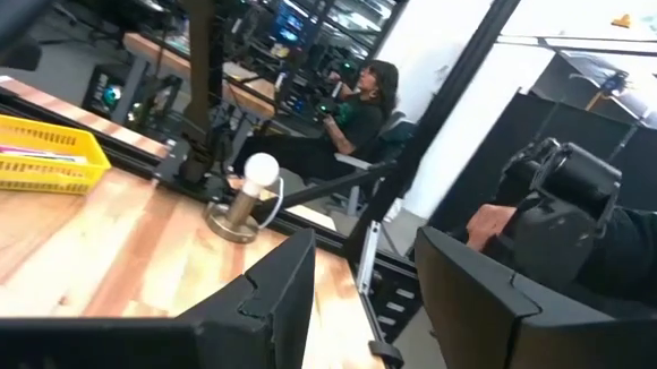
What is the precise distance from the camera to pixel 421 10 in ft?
14.549

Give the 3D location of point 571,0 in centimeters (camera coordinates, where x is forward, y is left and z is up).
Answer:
(286.2, -194.7, 147.5)

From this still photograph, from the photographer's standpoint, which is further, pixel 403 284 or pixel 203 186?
pixel 403 284

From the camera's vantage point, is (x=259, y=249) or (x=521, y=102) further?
(x=521, y=102)

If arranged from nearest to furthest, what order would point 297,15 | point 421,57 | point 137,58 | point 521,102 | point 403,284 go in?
point 403,284 → point 137,58 → point 521,102 → point 297,15 → point 421,57

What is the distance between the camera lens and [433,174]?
3867 mm

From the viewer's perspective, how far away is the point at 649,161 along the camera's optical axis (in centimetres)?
172.9

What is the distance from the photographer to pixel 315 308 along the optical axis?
0.589 metres

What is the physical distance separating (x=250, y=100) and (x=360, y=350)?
5.087 feet

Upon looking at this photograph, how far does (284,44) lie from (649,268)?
3.268m

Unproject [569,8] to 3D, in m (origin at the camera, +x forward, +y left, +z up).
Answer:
(2.872, -1.935, 1.416)

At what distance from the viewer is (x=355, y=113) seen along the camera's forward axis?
2281 millimetres

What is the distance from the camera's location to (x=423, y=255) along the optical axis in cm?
10.0

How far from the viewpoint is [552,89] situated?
3.467 meters

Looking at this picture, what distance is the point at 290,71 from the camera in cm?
290.8

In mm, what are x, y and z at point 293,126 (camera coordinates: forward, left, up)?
(2835, 265, 450)

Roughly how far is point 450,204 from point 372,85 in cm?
138.3

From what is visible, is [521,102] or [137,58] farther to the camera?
[521,102]

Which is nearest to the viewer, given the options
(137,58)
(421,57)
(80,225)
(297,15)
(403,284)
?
(80,225)

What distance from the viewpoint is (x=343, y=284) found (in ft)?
2.308

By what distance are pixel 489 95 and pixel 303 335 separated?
158.87 inches

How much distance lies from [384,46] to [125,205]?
4.510 meters

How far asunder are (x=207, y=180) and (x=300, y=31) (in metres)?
2.883
